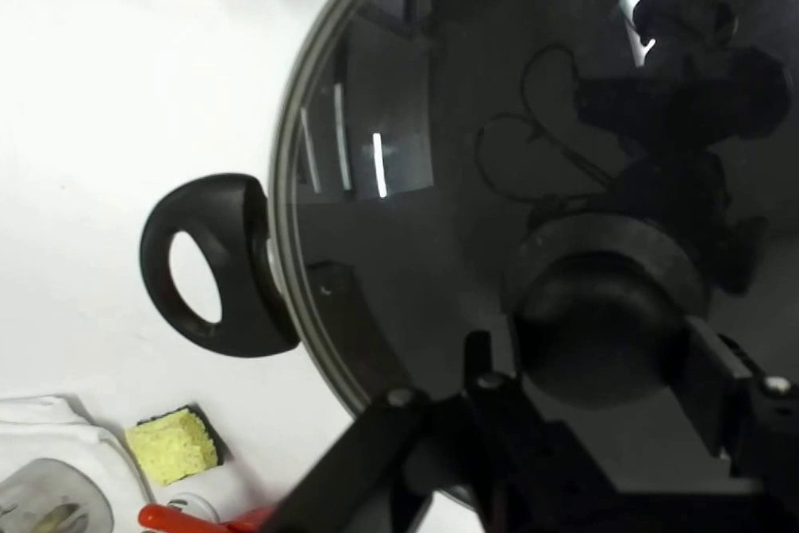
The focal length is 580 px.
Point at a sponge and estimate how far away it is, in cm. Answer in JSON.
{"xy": [171, 443], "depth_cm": 42.2}
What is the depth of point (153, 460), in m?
0.43
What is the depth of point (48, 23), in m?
0.34
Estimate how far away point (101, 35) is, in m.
0.33
